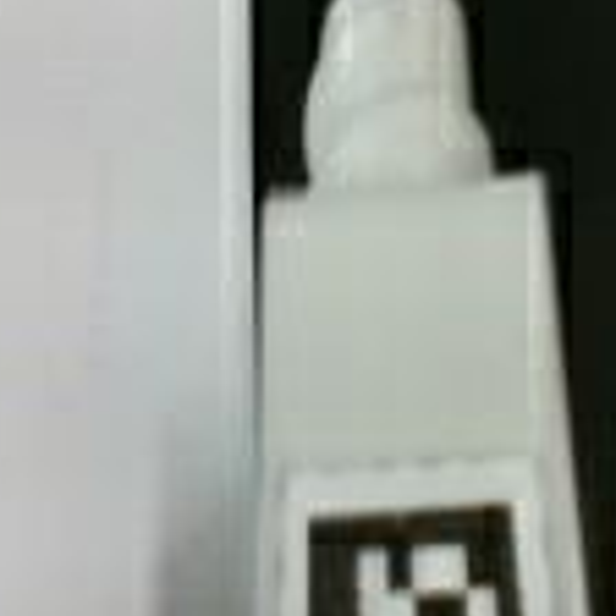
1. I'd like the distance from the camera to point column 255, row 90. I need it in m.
It's about 0.143 m away.
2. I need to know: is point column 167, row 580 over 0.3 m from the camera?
no
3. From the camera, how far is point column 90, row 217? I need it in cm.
13.8 cm.
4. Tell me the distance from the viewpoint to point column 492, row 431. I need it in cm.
7.6 cm, roughly.
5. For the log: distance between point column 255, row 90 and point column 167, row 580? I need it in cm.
About 4.9 cm.
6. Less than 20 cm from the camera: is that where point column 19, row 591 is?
yes
